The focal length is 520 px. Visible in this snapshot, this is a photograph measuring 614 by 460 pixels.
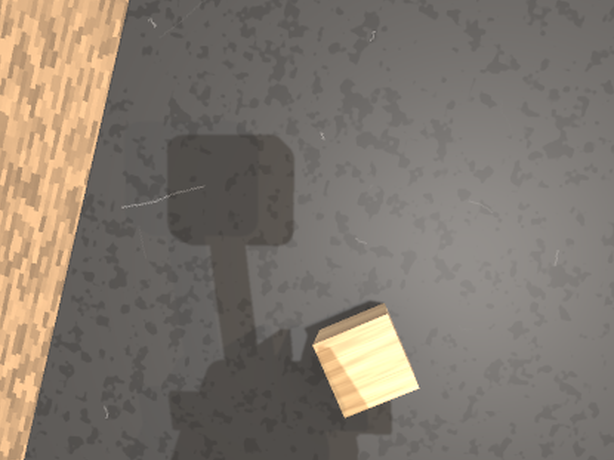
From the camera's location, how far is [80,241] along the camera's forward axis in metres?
0.267

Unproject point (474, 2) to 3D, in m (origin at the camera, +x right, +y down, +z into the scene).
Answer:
(0.078, -0.104, 0.247)

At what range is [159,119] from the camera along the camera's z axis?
263 millimetres

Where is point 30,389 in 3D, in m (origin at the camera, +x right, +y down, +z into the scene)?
(-0.499, 0.294, 0.954)

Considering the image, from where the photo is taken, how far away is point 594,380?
0.238m

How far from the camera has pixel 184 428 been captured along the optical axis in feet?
0.856

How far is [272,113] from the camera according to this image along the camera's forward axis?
257 mm

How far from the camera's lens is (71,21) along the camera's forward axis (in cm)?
94.7

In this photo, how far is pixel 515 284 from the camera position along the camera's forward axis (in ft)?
0.797

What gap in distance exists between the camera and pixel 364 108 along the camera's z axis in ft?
0.826

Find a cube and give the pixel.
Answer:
(364, 360)
